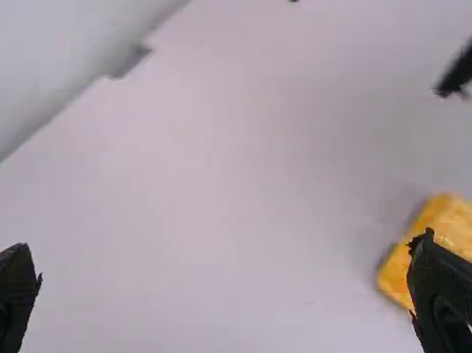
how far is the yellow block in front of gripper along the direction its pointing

13.7 centimeters

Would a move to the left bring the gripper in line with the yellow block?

Nope

